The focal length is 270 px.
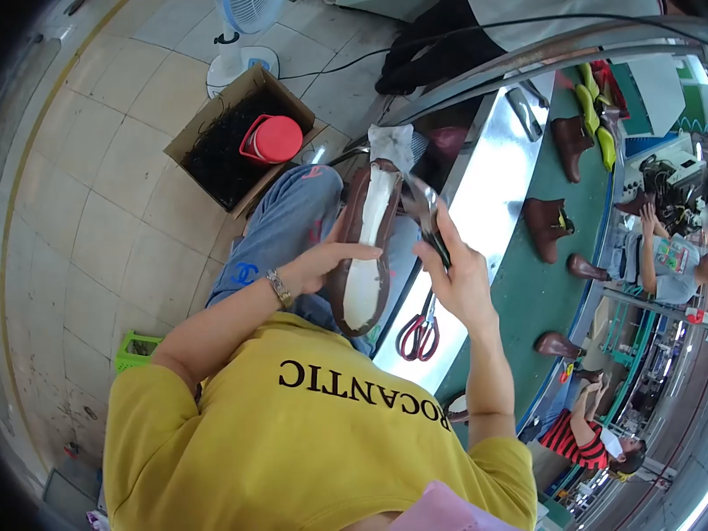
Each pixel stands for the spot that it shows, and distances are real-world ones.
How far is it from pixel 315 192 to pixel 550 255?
2.532 ft

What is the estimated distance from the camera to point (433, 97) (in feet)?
1.90

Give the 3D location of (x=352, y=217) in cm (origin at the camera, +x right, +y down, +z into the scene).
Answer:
(-0.3, -6.6, 37.2)

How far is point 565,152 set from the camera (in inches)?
26.78

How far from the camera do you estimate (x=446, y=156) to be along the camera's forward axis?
0.96 m

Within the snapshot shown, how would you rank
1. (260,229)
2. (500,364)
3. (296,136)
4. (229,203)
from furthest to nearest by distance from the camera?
(229,203)
(296,136)
(260,229)
(500,364)

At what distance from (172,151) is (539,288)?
131.6 centimetres

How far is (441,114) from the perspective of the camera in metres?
1.08

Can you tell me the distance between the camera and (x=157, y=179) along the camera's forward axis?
907mm

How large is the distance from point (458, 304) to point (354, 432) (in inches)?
7.09

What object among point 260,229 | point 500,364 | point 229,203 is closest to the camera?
point 500,364

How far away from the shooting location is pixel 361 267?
376 millimetres

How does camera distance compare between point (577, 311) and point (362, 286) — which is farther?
point (577, 311)

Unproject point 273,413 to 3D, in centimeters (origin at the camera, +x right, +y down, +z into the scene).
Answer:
(-5.7, 10.2, 16.3)

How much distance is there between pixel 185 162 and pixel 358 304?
0.86m

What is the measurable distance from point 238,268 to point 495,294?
2.159 feet

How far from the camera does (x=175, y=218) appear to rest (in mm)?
983

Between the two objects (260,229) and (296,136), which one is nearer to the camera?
(260,229)

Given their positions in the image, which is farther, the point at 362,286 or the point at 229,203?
the point at 229,203

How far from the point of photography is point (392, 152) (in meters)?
0.79

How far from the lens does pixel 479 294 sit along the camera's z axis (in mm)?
280

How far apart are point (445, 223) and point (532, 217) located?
0.59 m

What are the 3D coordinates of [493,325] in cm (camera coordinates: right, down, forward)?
(16.5, 7.2, 28.8)
